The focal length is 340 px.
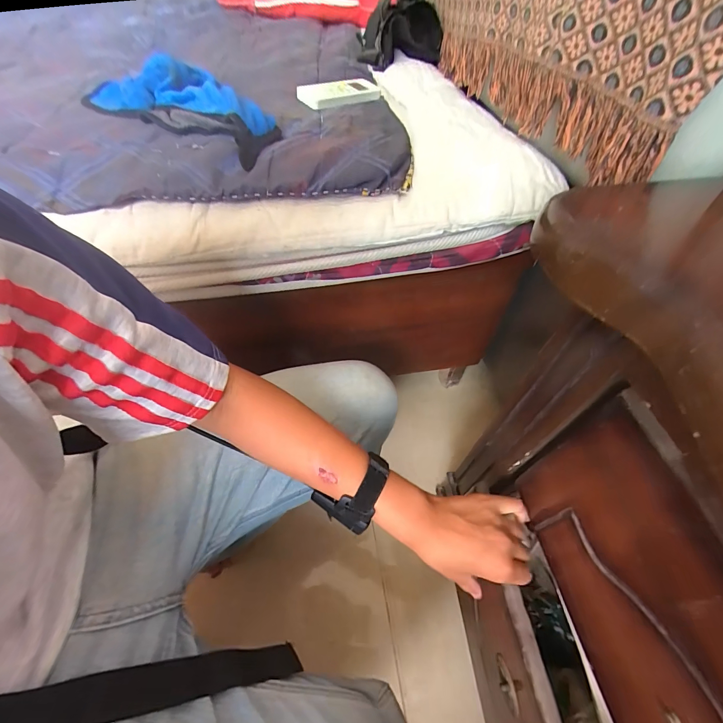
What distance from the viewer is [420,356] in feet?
2.15

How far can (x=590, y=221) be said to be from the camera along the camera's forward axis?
178mm

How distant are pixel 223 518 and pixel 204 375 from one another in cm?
18.0

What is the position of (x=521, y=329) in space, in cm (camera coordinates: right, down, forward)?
(30.9, -6.2, 66.6)

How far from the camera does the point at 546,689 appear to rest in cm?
29.4

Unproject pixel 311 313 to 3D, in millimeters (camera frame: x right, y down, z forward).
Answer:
(-78, -75, 540)

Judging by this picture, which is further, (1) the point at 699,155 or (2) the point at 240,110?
(2) the point at 240,110

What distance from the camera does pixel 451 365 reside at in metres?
0.71

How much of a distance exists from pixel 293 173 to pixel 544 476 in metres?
0.41

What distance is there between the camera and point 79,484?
338mm

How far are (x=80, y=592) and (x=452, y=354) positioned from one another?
602 mm

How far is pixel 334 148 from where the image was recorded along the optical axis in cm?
39.8

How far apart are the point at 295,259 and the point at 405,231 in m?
0.13

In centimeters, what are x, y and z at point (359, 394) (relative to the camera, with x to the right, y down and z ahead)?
(-0.3, 4.2, 43.6)

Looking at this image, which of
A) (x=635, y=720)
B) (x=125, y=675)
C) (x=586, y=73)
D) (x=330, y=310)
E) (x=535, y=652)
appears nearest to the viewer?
(x=635, y=720)

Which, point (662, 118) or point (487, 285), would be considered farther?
point (487, 285)

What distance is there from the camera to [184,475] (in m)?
0.36

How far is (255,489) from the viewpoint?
38.3 centimetres

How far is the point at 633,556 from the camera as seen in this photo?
322mm

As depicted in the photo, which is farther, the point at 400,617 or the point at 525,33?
the point at 400,617

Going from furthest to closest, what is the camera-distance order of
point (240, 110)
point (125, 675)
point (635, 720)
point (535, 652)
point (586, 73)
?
point (240, 110) → point (586, 73) → point (535, 652) → point (125, 675) → point (635, 720)

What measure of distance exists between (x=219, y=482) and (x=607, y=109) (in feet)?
1.76

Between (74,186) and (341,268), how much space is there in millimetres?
298
